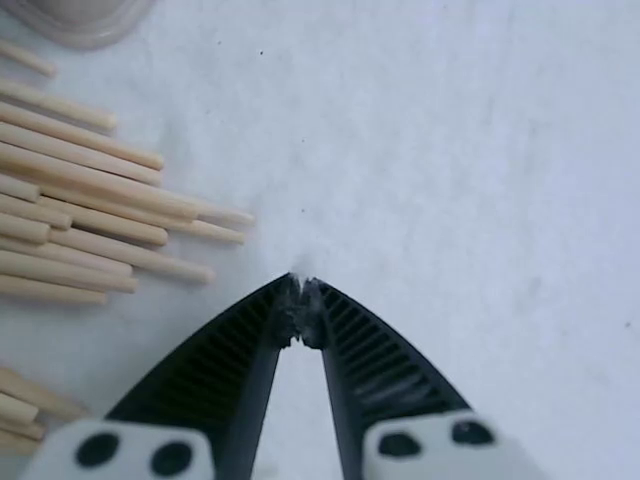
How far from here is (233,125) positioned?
16.2 centimetres

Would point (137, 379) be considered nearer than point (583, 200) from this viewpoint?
Yes

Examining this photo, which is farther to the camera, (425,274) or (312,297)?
(425,274)

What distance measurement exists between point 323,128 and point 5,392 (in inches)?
5.24

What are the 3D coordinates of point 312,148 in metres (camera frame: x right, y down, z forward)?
(-0.007, -0.035, 0.170)

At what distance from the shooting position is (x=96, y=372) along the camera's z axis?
0.446 feet

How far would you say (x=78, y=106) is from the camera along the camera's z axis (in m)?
0.15

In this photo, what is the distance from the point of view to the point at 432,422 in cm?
8.5

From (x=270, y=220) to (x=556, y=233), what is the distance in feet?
0.41

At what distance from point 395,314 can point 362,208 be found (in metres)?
0.04

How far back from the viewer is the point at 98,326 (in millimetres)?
139

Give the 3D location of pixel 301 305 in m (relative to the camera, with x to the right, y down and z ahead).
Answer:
(-0.008, 0.018, 0.123)

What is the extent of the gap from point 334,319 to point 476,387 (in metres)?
0.09

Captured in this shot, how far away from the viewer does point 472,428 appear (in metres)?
0.08

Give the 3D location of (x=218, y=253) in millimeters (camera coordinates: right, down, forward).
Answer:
(-38, 4, 153)

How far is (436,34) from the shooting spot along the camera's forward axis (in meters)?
0.20

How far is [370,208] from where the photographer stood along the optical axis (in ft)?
0.57

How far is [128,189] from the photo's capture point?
5.74 inches

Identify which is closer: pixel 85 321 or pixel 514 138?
pixel 85 321

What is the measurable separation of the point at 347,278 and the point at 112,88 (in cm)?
10.4
